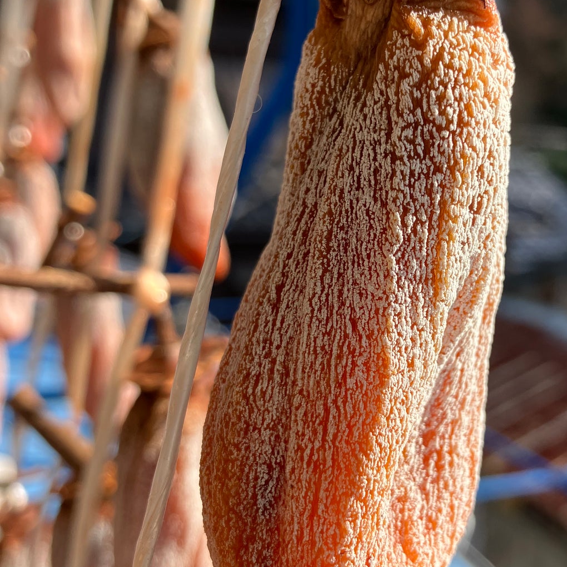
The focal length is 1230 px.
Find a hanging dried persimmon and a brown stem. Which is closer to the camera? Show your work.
Hanging dried persimmon: at (367, 304), depth ≈ 15.9 cm
Brown stem: at (51, 429), depth ≈ 26.2 cm
Compare the depths: 15.9 < 26.2
Closer to the camera: hanging dried persimmon
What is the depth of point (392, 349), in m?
0.160
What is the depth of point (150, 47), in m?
0.286
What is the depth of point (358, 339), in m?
0.159
